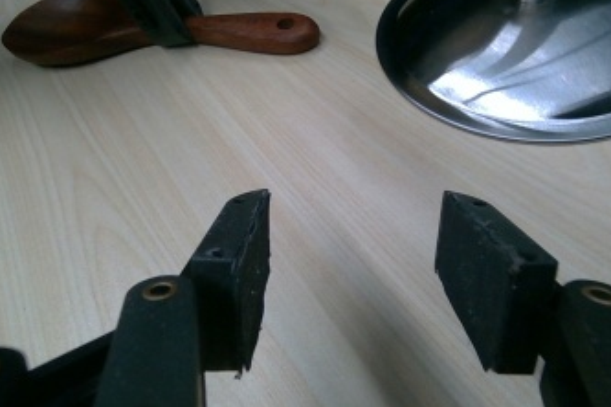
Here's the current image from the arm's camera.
In reality, the dark wooden handle at (276, 33) is 2.0 cm wide.
The distance between the lens and the dark wooden handle at (276, 33) is 21.3 cm.
The direct distance between the dark wooden spatula at (76, 28) and the dark wooden handle at (276, 33) works out to 12.8 cm.
